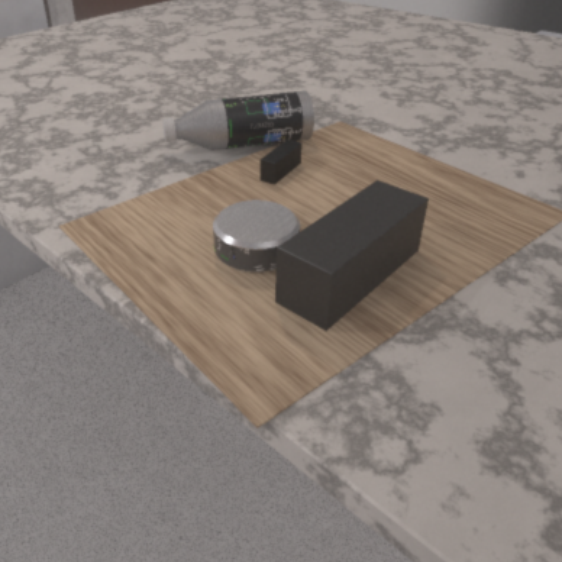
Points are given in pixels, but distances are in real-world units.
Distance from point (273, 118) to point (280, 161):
3.4 inches
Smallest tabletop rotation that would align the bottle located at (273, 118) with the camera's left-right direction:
16°
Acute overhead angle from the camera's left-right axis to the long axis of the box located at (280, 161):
60°
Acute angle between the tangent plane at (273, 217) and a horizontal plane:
0°
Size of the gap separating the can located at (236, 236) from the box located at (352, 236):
0.9 inches
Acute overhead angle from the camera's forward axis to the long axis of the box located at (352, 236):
38°
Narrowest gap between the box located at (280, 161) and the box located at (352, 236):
5.4 inches
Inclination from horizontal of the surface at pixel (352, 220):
0°
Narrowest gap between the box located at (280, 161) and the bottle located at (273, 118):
1.1 inches
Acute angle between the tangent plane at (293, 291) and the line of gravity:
0°
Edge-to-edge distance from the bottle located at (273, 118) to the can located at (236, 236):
6.7 inches
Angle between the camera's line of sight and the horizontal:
38°
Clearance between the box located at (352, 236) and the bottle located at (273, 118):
8.2 inches
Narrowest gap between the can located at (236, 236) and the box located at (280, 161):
3.6 inches
